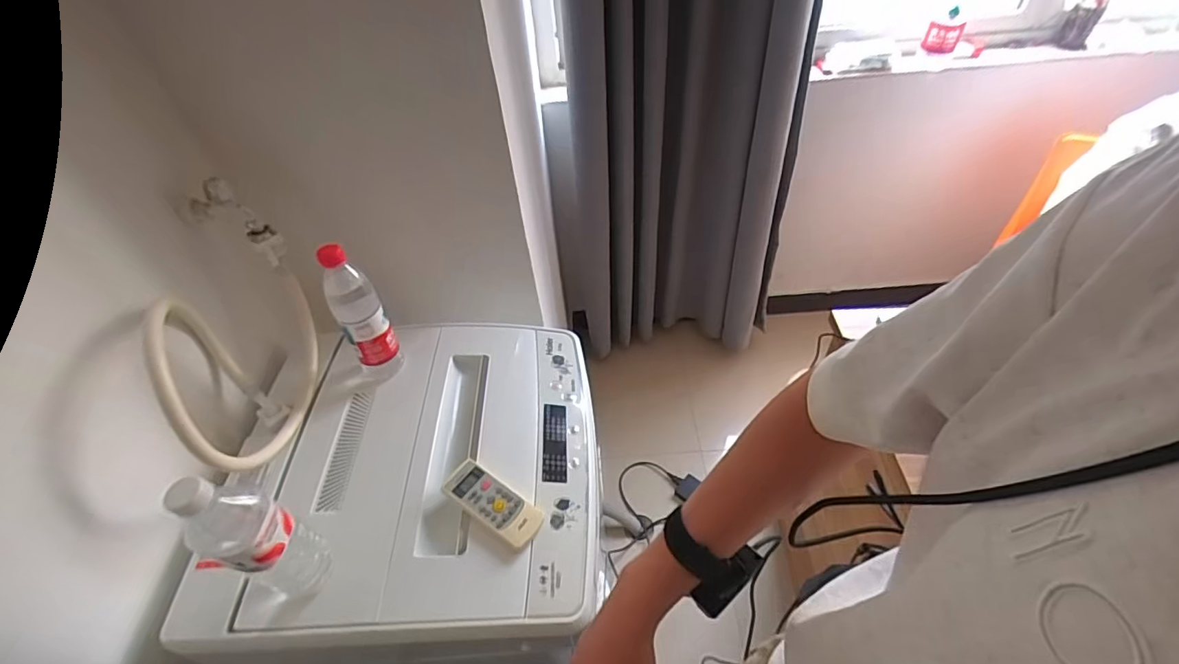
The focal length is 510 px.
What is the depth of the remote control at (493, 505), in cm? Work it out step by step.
Edge pixels: (454, 471), (536, 536)
Actual size across the line of sight ≈ 13.3 cm
Size in the image = sqrt((536 - 454)^2 + (536 - 471)^2) = 105 px
Distance = focal length * actual size / size in the image = 510 * 13.3 / 105 = 64.6 cm
